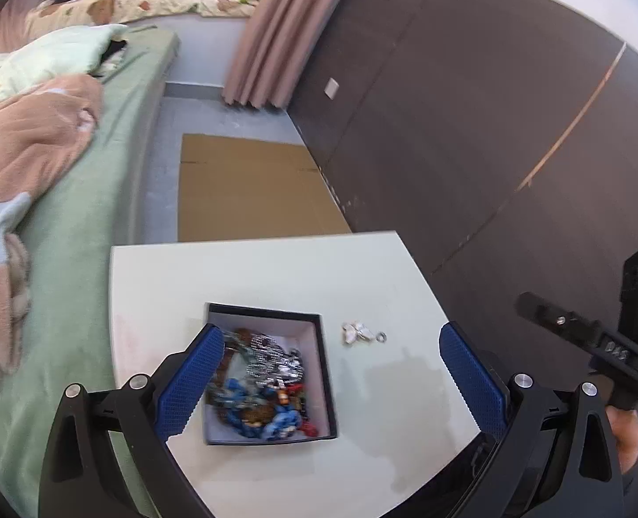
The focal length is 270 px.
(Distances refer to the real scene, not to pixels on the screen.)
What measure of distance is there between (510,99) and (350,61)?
2.757ft

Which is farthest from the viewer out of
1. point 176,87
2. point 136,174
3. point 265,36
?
point 176,87

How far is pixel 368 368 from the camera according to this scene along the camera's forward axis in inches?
11.81

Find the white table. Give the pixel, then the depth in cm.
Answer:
[259,275], 31.7 cm

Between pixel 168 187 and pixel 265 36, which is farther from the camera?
pixel 265 36

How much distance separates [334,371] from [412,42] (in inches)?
43.67

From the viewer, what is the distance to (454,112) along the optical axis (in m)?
0.677

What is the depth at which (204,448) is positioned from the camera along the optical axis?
181 mm

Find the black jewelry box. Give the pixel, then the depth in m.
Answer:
(325,376), 0.221 m

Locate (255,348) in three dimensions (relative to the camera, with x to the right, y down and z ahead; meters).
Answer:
(-0.060, 0.084, 0.240)

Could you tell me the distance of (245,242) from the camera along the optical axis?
336 mm

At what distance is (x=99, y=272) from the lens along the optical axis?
230 mm

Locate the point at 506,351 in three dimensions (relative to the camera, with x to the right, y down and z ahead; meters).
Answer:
(0.517, 0.265, 0.590)

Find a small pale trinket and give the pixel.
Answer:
(354,332)

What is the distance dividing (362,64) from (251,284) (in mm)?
1172

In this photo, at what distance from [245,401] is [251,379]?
0.023 meters

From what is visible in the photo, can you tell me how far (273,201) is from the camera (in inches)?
42.38

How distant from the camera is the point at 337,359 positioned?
0.964 ft

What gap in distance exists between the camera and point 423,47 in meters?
0.710

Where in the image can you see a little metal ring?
[380,338]

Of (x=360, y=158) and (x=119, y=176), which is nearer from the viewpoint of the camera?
(x=119, y=176)
